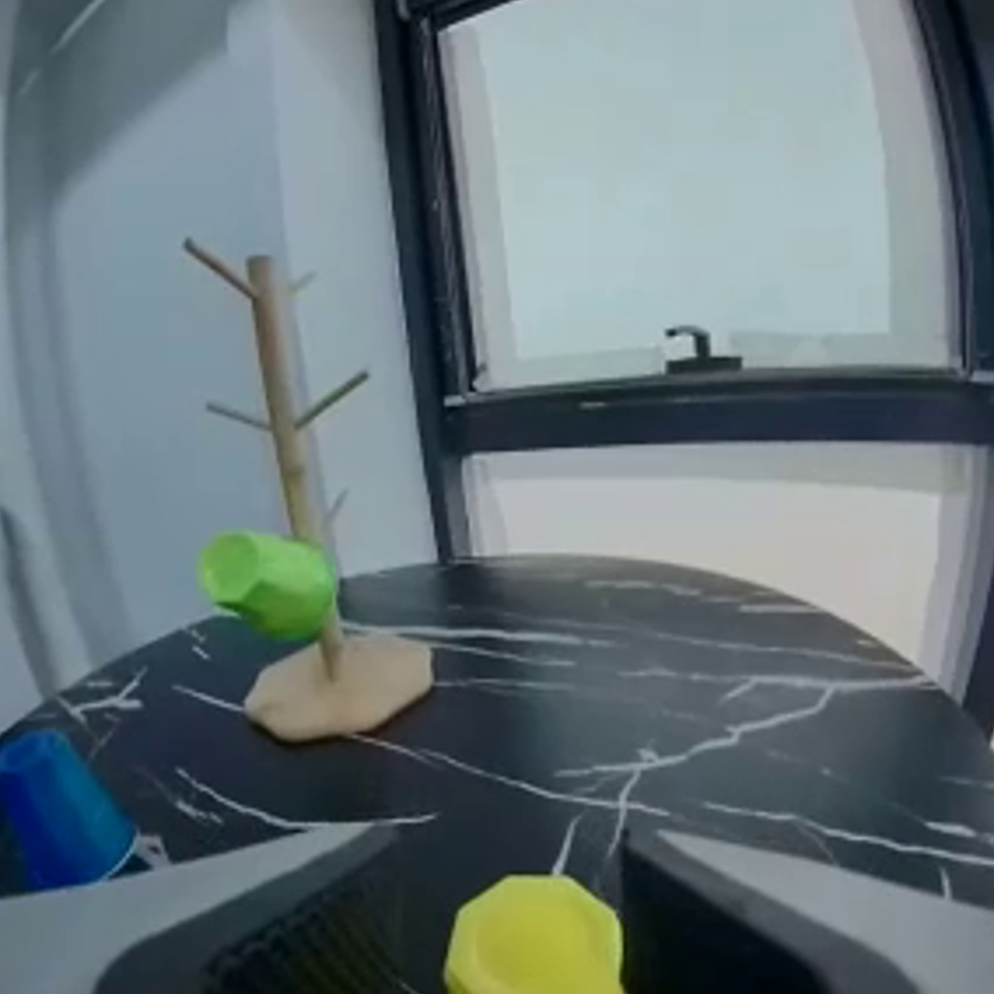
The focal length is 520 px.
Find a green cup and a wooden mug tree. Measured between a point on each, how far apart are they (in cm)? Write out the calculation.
Green cup: pixel (267, 579), depth ≈ 30.1 cm
Wooden mug tree: pixel (344, 684), depth ≈ 40.8 cm
Offset across the image ≈ 9.0 cm
Depth offset = 40.8 − 30.1 = 10.7 cm
Total distance = √(offset across the image² + depth offset²) = √(9.0² + 10.7²) = 14.0 cm
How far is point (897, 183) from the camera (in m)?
0.580
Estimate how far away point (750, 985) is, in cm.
6.0
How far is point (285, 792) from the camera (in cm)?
30.0
